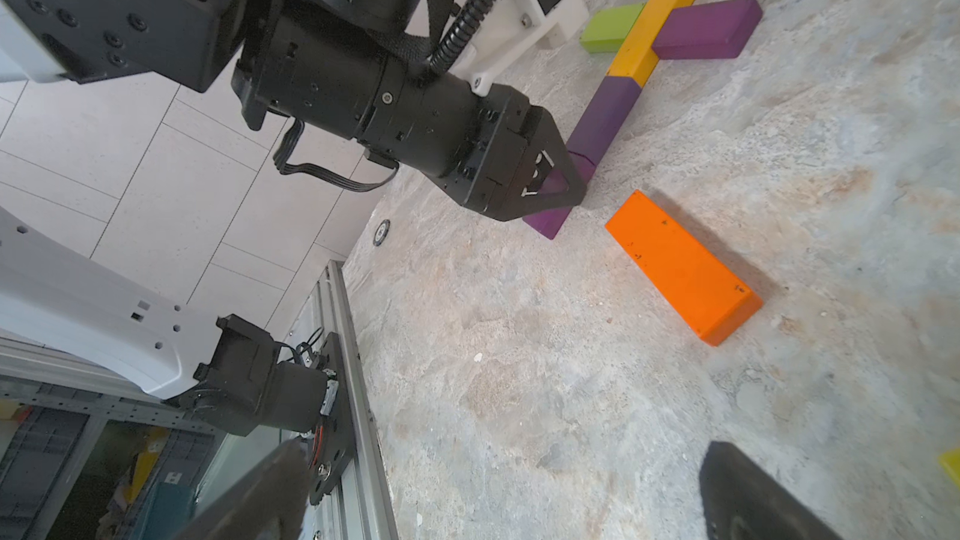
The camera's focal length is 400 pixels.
Which is the far one, the purple block located at (711, 29) or the orange block located at (715, 302)? purple block
How long does the orange block located at (715, 302) measure from end to end (inches)? Round it. Digits only. 3
How wide is the orange block located at (715, 302), so I know how far to open the claw (inches)? Round it. Digits only. 1
